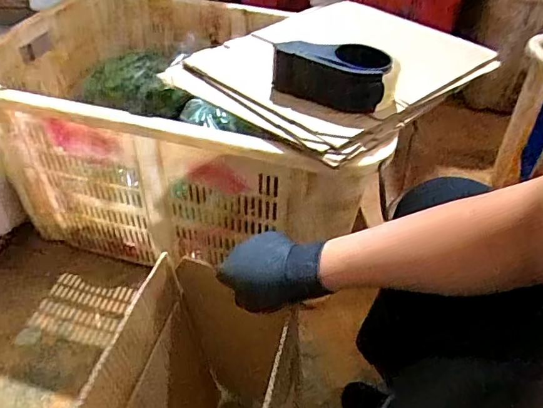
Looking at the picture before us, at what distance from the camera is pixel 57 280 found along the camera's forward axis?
0.908 metres

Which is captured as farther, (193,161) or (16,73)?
(16,73)

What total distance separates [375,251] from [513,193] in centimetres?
11.9

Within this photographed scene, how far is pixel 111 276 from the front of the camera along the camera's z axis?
2.986 ft

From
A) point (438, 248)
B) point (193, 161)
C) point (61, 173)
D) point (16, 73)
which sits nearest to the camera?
point (438, 248)

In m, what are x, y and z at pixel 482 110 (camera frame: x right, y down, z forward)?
(0.589, -0.261, 1.338)

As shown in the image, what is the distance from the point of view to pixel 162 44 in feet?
3.554

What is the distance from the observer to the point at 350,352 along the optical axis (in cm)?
77.8

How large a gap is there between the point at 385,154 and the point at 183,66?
0.351m

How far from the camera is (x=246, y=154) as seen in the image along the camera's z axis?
0.617m

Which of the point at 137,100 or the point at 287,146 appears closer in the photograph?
the point at 287,146

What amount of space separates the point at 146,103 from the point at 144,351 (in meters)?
0.589

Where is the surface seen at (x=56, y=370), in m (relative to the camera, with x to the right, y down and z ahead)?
(-0.344, 0.267, 0.767)

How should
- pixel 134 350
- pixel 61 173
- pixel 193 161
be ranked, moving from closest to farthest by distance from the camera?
pixel 134 350 < pixel 193 161 < pixel 61 173

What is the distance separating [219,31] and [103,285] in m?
0.562

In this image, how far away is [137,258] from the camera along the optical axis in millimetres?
902

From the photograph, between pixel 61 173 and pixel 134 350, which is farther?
pixel 61 173

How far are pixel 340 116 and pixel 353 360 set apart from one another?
0.400m

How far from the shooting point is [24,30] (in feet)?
2.844

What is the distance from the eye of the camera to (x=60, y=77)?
3.090 ft

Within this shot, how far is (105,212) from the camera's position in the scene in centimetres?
82.3

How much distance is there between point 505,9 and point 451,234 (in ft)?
3.143

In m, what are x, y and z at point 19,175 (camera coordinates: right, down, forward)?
(-0.446, -0.050, 0.847)
